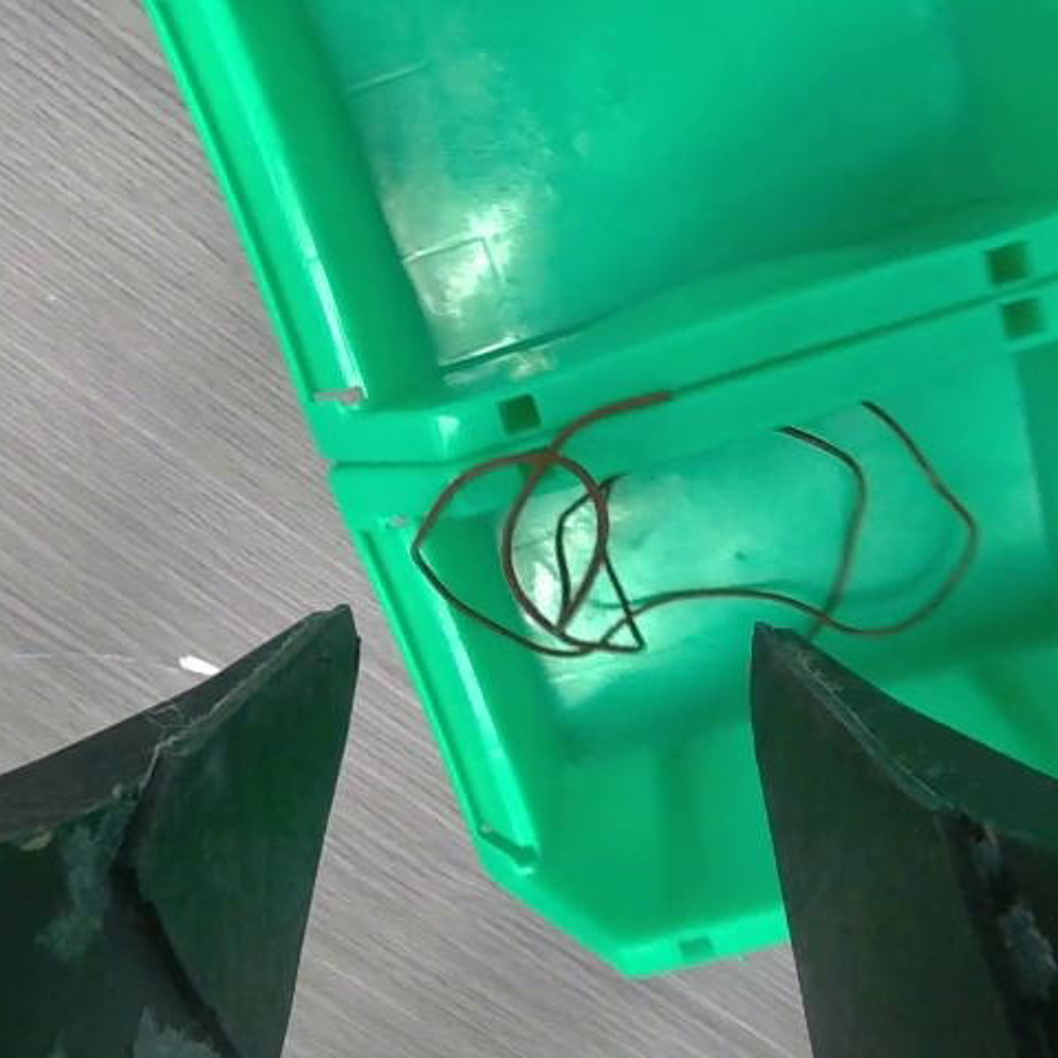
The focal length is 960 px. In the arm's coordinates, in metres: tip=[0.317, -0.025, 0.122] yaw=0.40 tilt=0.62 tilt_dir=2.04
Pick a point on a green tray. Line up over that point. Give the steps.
Green tray: pixel (578, 203)
Spot straight below the gripper: (576, 489)
Offset right in the picture ≈ -0.001 m
Offset up in the picture ≈ 0.073 m
Picture right, in the arm's axes = (cos(yaw), sin(yaw)) = (cos(0.40), sin(0.40)) = (0.921, 0.389)
Picture up, in the arm's axes = (-sin(yaw), cos(yaw)) = (-0.389, 0.921)
Move = offset right * picture right + offset up * picture up = -0.001 * (0.921, 0.389) + 0.073 * (-0.389, 0.921) = (-0.029, 0.067) m
Goal = tip + move = (0.317, -0.025) + (-0.029, 0.067) = (0.288, 0.042) m
Length of the move = sqrt((-0.029)^2 + 0.067^2) = 0.073 m
Lined up before the move (within 0.02 m)? 0.073 >= 0.02, so no
